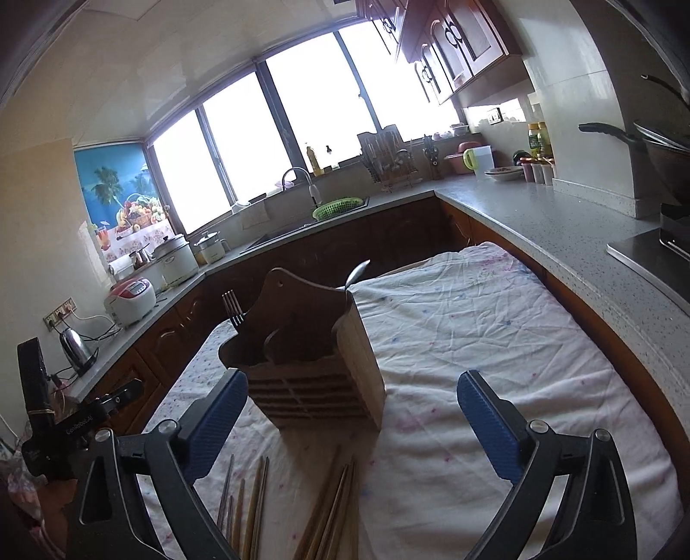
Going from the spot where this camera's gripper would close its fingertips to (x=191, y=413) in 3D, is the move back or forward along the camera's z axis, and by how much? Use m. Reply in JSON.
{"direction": "back", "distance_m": 0.059}

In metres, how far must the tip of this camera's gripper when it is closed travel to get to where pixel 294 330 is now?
0.151

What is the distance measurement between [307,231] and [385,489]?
126.0 cm

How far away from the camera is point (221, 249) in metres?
1.682

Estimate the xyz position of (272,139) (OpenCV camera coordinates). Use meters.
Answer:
(-0.606, -1.213, 1.753)

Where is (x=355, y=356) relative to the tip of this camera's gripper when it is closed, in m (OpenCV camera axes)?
(0.003, 0.019, 0.107)

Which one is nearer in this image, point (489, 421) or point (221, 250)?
point (489, 421)

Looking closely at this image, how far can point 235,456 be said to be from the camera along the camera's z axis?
0.278 meters

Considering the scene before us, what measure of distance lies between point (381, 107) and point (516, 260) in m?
1.739

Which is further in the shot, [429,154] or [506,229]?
[429,154]

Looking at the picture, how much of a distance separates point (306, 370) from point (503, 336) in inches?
10.08

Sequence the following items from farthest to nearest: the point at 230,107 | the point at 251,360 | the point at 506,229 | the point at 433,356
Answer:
the point at 230,107
the point at 506,229
the point at 433,356
the point at 251,360

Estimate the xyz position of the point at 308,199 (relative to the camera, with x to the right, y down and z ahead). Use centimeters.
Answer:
(-29.2, -66.2, 173.4)

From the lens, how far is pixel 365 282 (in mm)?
594

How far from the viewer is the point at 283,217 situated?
71.47 inches

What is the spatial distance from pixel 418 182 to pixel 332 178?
1.886ft

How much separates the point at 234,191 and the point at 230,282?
95.4 cm

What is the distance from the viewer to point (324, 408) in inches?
10.22

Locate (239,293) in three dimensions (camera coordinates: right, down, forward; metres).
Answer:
(-0.678, -0.012, 1.528)

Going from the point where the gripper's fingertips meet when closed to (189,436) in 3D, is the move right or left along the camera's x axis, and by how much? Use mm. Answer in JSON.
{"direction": "left", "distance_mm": 49}

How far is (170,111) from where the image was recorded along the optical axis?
5.036 feet

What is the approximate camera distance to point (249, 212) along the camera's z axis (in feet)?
6.002

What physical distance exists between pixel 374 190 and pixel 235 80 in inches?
60.18

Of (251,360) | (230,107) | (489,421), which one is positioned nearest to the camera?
(489,421)

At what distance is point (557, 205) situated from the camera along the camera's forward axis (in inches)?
19.44

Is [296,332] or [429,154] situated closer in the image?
[296,332]

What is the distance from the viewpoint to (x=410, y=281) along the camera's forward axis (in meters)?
0.530
